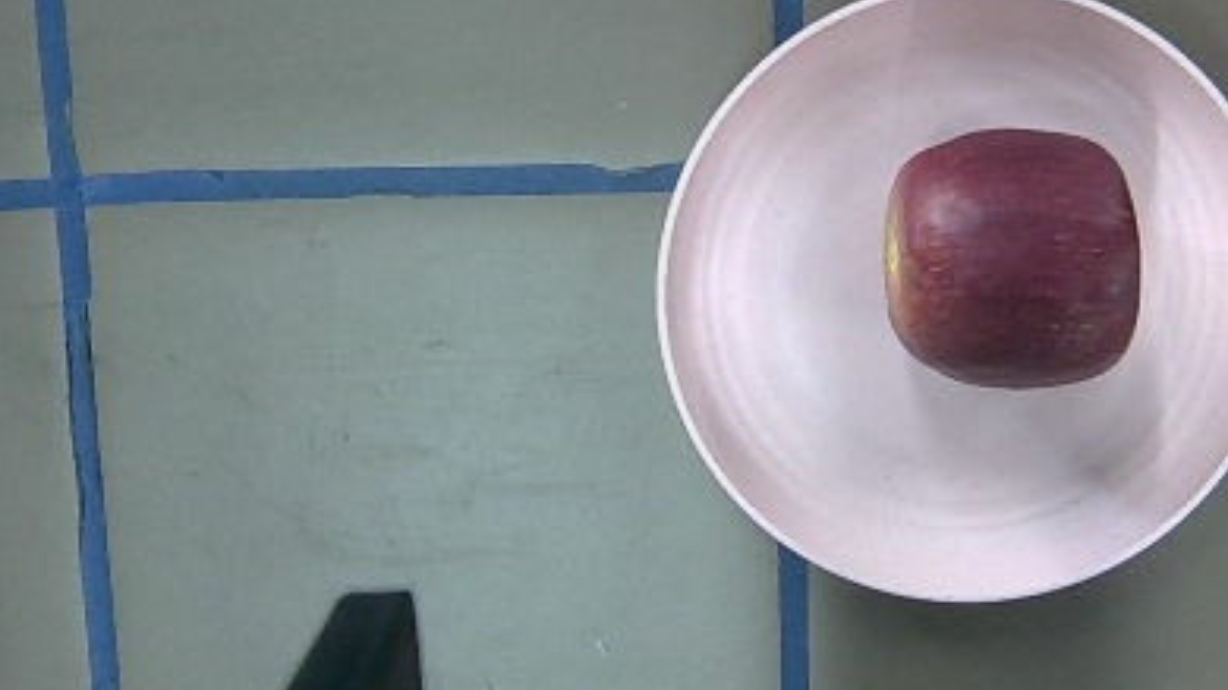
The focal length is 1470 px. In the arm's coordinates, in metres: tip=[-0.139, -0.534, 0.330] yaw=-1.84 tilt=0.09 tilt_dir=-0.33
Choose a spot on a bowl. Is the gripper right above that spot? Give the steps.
Bowl: pixel (927, 486)
Where the gripper would land: (806, 273)
Gap right in the picture ~ 0.040 m
Gap up in the picture ~ -0.072 m
Picture right, in the arm's axes = (cos(yaw), sin(yaw)) = (cos(-1.84), sin(-1.84)) = (-0.266, -0.964)
Picture up, in the arm's axes = (-sin(yaw), cos(yaw)) = (0.964, -0.266)
Move = gap right * picture right + gap up * picture up = 0.040 * (-0.266, -0.964) + (-0.072) * (0.964, -0.266) = (-0.080, -0.019) m
Goal = tip + move = (-0.139, -0.534) + (-0.080, -0.019) = (-0.219, -0.553) m
Distance to move = sqrt((-0.080)**2 + (-0.019)**2) = 0.082 m
Lined up (within 0.02 m)? 0.082 >= 0.02, so no
